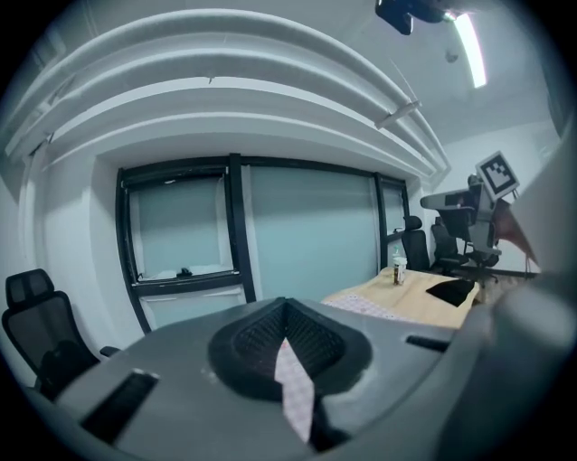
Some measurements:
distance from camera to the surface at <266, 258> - 1052mm
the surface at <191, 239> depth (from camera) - 854mm
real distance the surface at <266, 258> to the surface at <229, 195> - 548mm
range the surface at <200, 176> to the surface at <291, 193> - 716mm
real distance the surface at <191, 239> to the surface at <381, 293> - 1319mm
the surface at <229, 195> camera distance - 881mm
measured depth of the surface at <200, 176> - 821mm
